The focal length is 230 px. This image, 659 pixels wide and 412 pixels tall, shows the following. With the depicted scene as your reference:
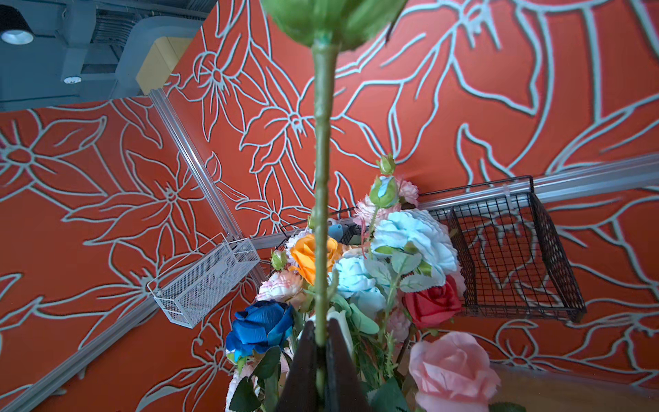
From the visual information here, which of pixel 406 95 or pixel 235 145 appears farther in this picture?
pixel 235 145

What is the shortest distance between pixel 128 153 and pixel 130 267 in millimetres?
302

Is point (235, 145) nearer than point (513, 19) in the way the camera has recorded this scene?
No

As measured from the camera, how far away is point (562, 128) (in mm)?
327

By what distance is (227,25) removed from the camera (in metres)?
0.516

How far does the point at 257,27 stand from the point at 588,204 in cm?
65.3

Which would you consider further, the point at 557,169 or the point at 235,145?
the point at 235,145

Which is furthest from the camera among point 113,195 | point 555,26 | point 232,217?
point 232,217

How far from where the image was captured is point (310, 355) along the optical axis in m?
0.073

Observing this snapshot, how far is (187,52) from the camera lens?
60.8 centimetres

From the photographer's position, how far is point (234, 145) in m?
0.671

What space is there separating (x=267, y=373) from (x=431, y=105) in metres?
0.430

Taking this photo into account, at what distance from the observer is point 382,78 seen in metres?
0.410

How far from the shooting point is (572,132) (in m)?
0.324

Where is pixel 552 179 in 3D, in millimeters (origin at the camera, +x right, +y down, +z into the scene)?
(350, -27, 349)

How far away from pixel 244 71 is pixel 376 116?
13.17 inches

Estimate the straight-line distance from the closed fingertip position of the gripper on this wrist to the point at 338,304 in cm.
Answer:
13.6

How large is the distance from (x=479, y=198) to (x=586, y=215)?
14.8cm

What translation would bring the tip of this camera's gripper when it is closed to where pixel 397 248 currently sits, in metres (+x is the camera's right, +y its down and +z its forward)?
(0.073, -0.006, 0.125)

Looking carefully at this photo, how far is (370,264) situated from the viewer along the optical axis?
0.216 metres

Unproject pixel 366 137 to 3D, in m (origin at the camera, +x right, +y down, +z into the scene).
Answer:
(0.091, -0.118, 0.471)

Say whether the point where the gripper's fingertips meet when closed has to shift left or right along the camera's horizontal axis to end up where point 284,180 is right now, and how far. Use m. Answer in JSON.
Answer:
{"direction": "left", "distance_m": 0.101}

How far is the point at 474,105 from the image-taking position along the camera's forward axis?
36.4 centimetres

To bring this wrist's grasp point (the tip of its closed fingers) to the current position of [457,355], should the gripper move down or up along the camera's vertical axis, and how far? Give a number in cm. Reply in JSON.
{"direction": "down", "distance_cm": 5.2}

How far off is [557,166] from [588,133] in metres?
0.050

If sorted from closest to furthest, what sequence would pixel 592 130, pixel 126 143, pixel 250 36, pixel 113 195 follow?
pixel 592 130 < pixel 250 36 < pixel 113 195 < pixel 126 143

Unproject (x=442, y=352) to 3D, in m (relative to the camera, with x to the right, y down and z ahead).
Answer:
(0.088, 0.104, 0.166)
